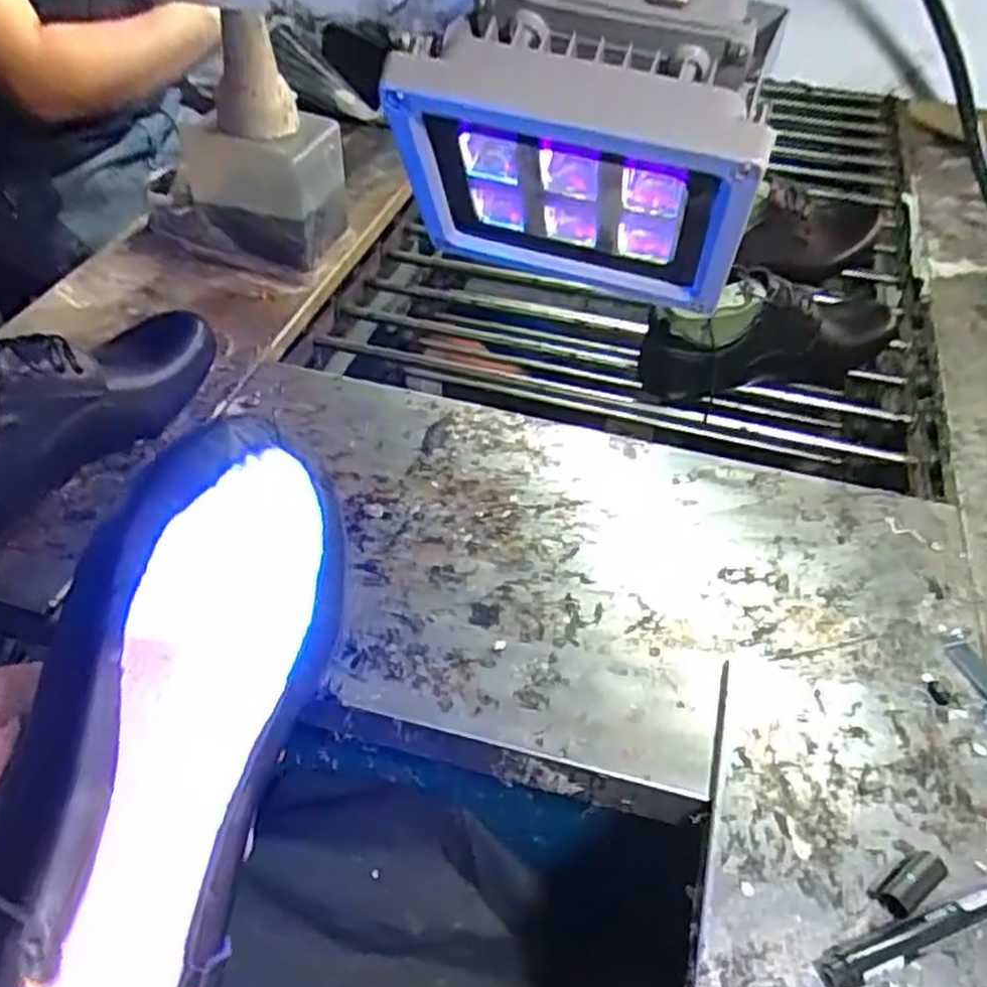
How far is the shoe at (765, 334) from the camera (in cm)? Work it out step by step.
Opposite edges: (639, 352), (897, 318)
Real size parallel to the image plane ≈ 25.1 cm
Apparent size = √((897 - 639)² + (352 - 318)²) = 260 px
Focal length ≈ 760 px
Distance = focal length × real size / apparent size = 760 × 25.1 / 260 = 73.4 cm
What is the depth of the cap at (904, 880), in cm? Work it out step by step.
Opposite edges: (939, 857), (887, 911)
Real size parallel to the image plane ≈ 3.8 cm
Apparent size = √((939 - 887)² + (911 - 857)²) = 75 px
Distance = focal length × real size / apparent size = 760 × 3.8 / 75 = 38.5 cm
